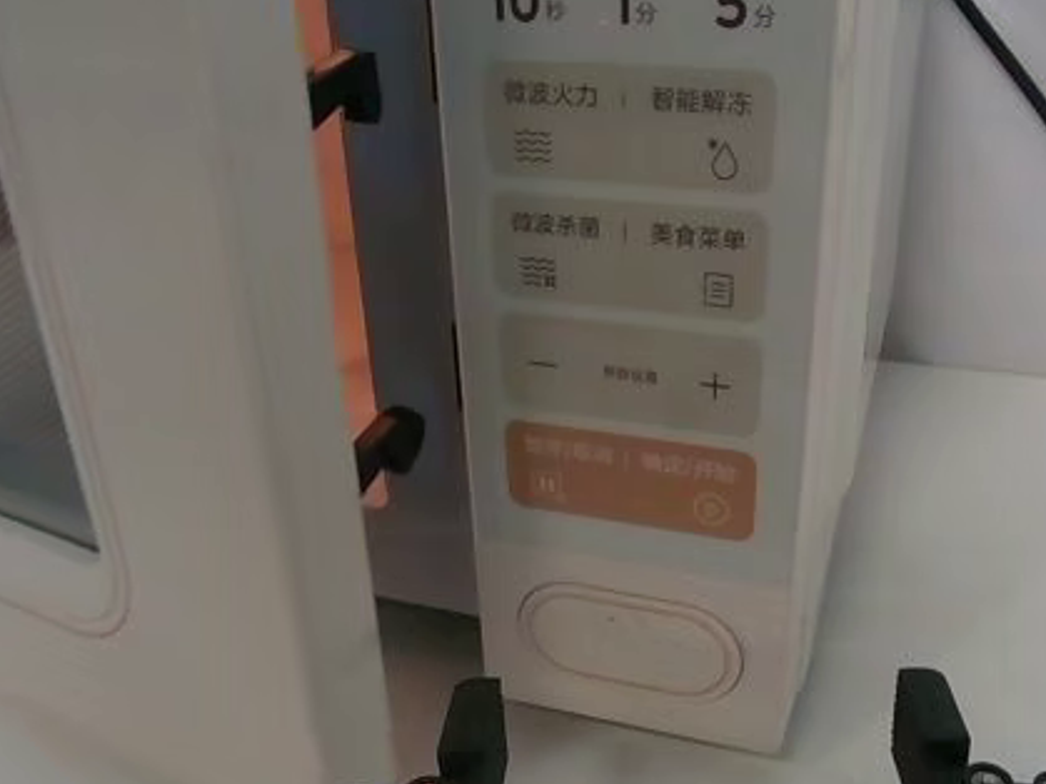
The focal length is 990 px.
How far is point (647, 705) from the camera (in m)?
0.256
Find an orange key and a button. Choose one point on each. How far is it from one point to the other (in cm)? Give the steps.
Orange key: at (635, 478), depth ≈ 22.5 cm
Button: at (635, 645), depth ≈ 24.7 cm
Offset across the image ≈ 4.4 cm
Depth offset = 24.7 - 22.5 = 2.2 cm
Distance = sqrt(offset across the image^2 + depth offset^2) = sqrt(4.4^2 + 2.2^2) = 4.9 cm
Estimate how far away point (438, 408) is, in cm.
24.7
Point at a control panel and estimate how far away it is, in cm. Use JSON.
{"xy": [635, 248], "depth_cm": 20.1}
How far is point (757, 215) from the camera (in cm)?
19.2
